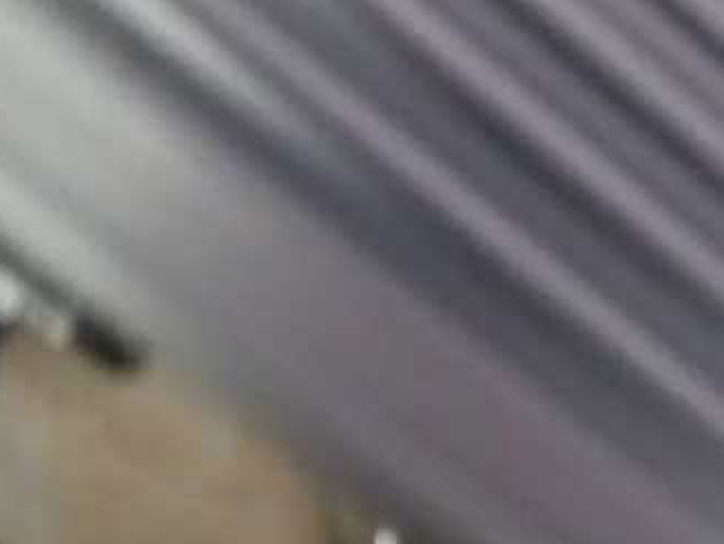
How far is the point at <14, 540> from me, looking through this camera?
approximately 10.3 cm

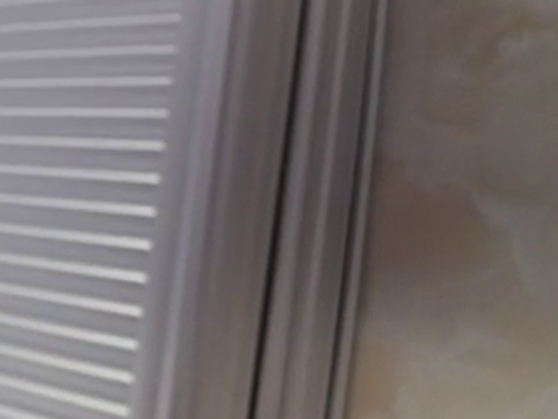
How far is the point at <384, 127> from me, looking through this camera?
approximately 18.4 cm

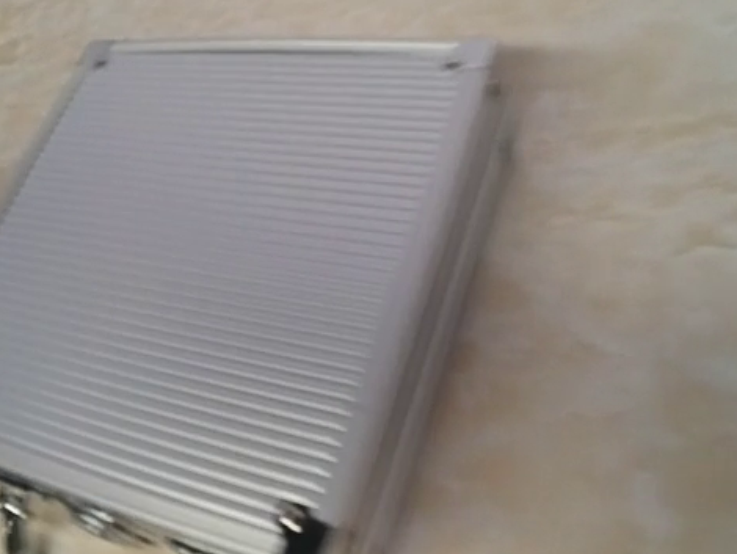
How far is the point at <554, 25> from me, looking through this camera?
approximately 38.0 cm

